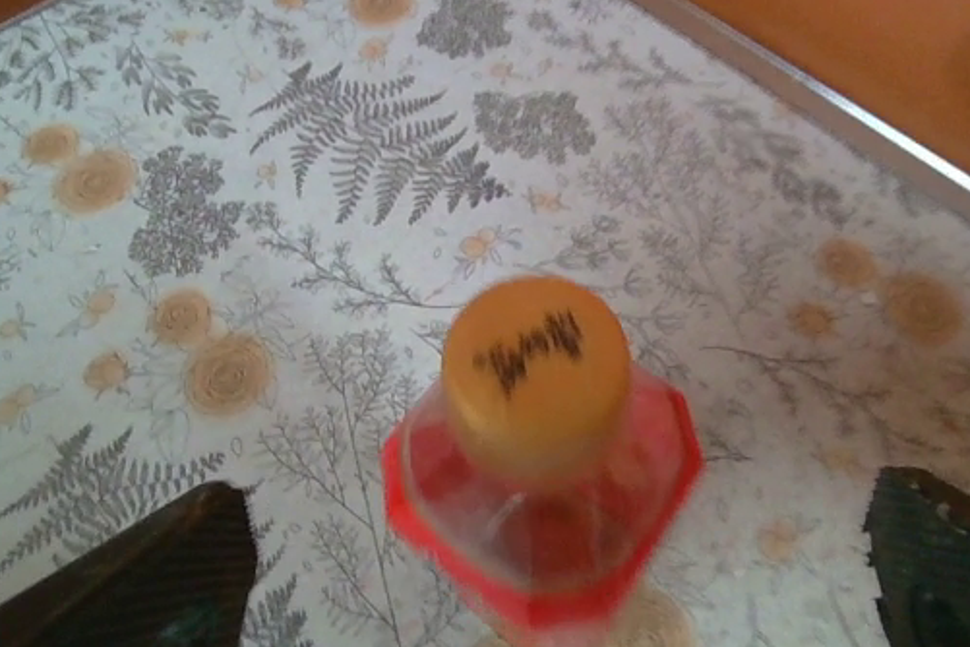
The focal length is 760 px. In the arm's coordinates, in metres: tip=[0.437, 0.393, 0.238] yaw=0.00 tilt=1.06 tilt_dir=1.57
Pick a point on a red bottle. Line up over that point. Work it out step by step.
Red bottle: pixel (545, 514)
Where the gripper would land: (559, 584)
Offset right in the image ≈ -0.002 m
Offset up in the image ≈ 0.010 m
Image right, in the arm's axes = (cos(yaw), sin(yaw)) = (cos(0.00), sin(0.00)) = (1.000, 0.000)
Image up, in the arm's axes = (-sin(yaw), cos(yaw)) = (0.000, 1.000)
Move = offset right × image right + offset up × image up = -0.002 × (1.000, 0.000) + 0.010 × (0.000, 1.000) = (-0.002, 0.010) m
Target = tip + move = (0.437, 0.393) + (-0.002, 0.010) = (0.435, 0.403) m
Length of the move = √((-0.002)² + 0.010²) = 0.010 m
Lined up before the move (within 0.02 m)? 0.010 < 0.02, so yes
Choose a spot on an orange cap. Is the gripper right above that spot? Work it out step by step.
Orange cap: pixel (537, 353)
Where the gripper would land: (559, 584)
Offset right in the image ≈ -0.003 m
Offset up in the image ≈ 0.024 m
Image right, in the arm's axes = (cos(yaw), sin(yaw)) = (cos(0.00), sin(0.00)) = (1.000, 0.000)
Image up, in the arm's axes = (-sin(yaw), cos(yaw)) = (0.000, 1.000)
Move = offset right × image right + offset up × image up = -0.003 × (1.000, 0.000) + 0.024 × (0.000, 1.000) = (-0.003, 0.024) m
Target = tip + move = (0.437, 0.393) + (-0.003, 0.024) = (0.434, 0.417) m
Length of the move = √((-0.003)² + 0.024²) = 0.024 m
Lined up (within 0.02 m)? 0.024 ≥ 0.02, so no
